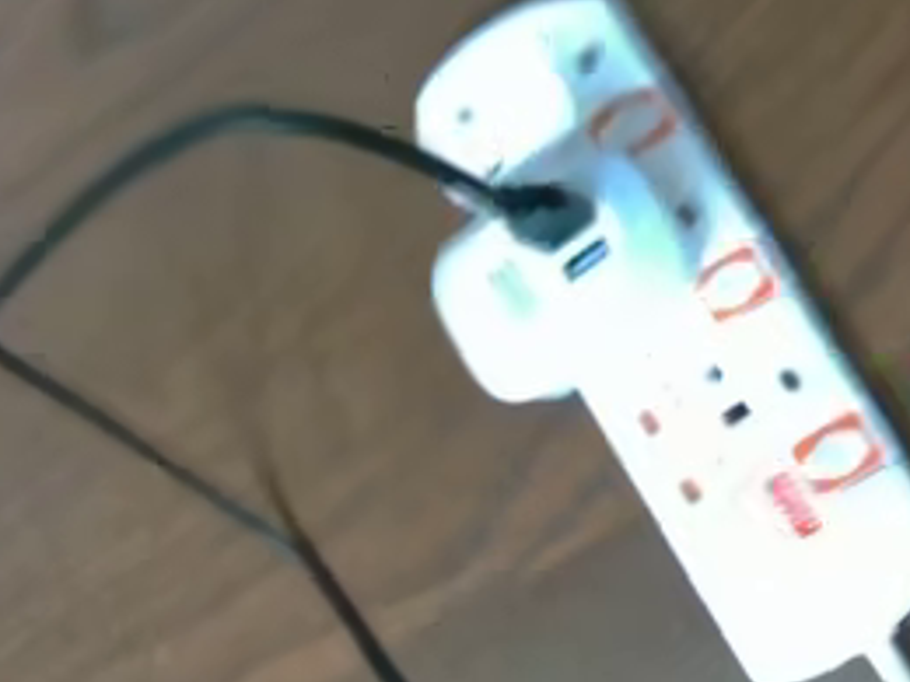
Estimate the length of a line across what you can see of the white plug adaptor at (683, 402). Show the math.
True size ≈ 20.6 cm
Edges: (460, 48), (846, 660)
Size in pixels = √((846 - 460)² + (660 - 48)²) = 724 px
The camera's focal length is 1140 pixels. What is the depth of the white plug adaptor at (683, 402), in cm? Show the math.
Distance from the camera = focal length · true size / size in pixels = 1140 · 20.6 / 724 = 32.4 cm
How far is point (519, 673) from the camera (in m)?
0.365
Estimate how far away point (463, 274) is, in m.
0.305
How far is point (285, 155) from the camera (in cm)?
39.4
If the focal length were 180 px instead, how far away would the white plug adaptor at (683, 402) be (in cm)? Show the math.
Distance from the camera = focal length · true size / size in pixels = 180 · 20.6 / 724 = 5.1 cm
